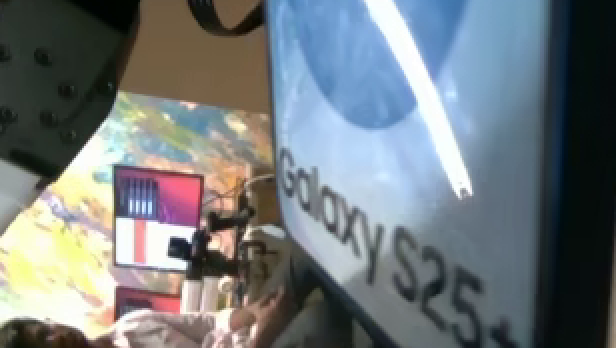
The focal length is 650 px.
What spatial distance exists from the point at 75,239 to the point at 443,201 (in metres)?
2.795

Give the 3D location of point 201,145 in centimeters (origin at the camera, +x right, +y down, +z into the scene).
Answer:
(-40.7, -11.7, 257.7)

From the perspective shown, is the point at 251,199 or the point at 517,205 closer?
the point at 517,205

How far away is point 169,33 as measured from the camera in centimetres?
79.0

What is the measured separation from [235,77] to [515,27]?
79.0cm

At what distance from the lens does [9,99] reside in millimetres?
234

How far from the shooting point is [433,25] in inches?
2.43

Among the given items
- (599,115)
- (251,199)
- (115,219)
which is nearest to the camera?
(599,115)

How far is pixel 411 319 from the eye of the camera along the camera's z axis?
0.074 meters

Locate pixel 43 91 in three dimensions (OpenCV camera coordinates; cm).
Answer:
(-9.1, -2.9, 23.3)

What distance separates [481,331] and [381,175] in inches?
0.91

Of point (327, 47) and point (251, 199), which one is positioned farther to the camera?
point (251, 199)

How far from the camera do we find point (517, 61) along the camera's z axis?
0.166 ft

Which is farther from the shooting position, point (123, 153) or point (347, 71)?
point (123, 153)

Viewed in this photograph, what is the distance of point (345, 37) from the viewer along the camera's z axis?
0.082m

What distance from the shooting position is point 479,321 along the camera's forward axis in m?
0.061

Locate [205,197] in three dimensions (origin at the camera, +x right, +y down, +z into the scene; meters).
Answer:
(-0.379, 0.083, 2.505)

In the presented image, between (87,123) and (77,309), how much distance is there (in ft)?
9.046

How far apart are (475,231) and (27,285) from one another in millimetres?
2958

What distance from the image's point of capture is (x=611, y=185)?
4.8 cm

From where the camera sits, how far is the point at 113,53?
0.743 ft

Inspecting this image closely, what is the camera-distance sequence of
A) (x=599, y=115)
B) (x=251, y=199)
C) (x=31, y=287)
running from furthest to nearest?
(x=31, y=287), (x=251, y=199), (x=599, y=115)

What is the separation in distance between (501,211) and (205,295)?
7.593ft
